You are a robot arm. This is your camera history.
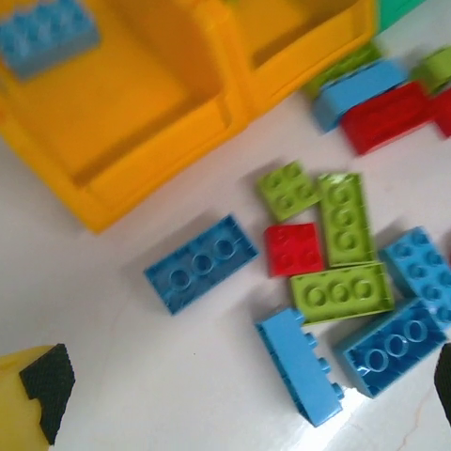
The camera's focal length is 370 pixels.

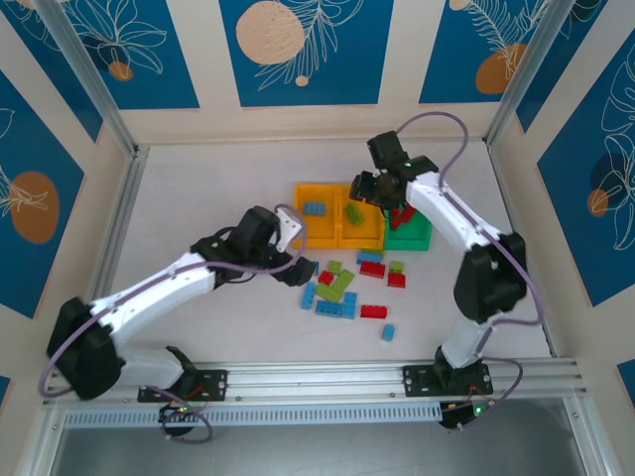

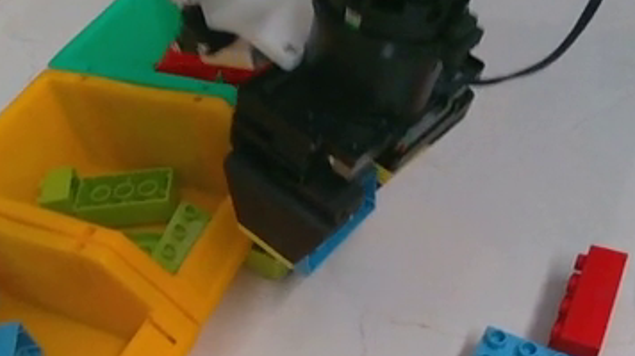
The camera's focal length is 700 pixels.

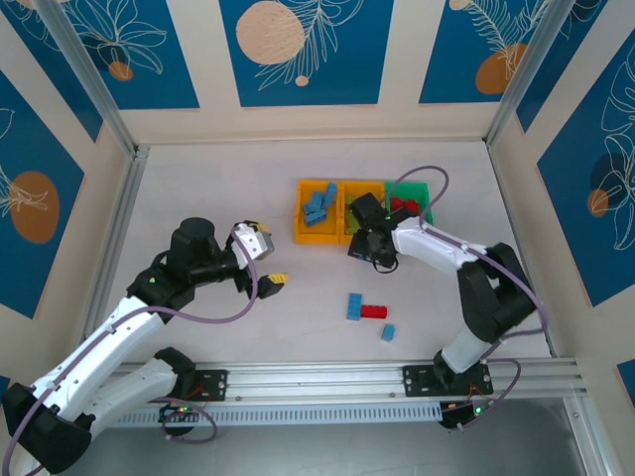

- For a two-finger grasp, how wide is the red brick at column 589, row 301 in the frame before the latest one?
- Approx. 2.4 centimeters
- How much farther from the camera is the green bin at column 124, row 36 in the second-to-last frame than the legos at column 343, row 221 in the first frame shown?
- 25.2 centimeters
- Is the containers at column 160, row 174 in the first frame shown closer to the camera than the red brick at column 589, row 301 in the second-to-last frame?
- Yes
